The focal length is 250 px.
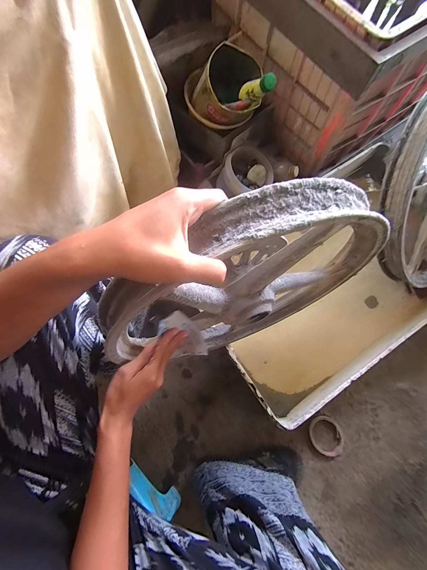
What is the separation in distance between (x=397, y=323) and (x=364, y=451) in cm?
35.4

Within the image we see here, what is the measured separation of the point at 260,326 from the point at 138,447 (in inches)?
17.53

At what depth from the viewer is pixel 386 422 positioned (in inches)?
26.41

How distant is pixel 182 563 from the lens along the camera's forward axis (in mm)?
335

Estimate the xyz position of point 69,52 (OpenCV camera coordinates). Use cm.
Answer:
(-20.7, -33.5, 36.3)

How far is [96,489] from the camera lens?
33.1cm

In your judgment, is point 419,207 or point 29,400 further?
point 419,207

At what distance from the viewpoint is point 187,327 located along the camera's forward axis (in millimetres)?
441

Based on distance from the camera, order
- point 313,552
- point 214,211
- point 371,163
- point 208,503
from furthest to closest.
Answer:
point 371,163 > point 208,503 > point 313,552 > point 214,211

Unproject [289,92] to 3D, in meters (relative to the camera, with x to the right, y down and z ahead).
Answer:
(0.218, -0.552, 0.722)

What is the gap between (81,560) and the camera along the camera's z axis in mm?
294

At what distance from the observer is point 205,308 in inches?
14.74

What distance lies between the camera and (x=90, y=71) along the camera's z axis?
1.331 feet

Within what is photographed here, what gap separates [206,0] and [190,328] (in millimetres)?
952

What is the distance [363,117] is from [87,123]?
0.730 metres

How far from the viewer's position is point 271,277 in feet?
1.168

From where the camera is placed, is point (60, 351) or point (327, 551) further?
point (327, 551)

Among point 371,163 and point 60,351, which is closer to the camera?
point 60,351

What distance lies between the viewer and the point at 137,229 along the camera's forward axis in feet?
0.658

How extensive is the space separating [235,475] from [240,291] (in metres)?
0.443

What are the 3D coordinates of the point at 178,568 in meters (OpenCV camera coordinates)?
(-0.046, 0.374, 0.333)

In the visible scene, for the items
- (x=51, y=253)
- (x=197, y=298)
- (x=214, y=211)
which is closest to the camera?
(x=51, y=253)

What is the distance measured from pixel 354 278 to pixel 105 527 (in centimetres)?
79.0
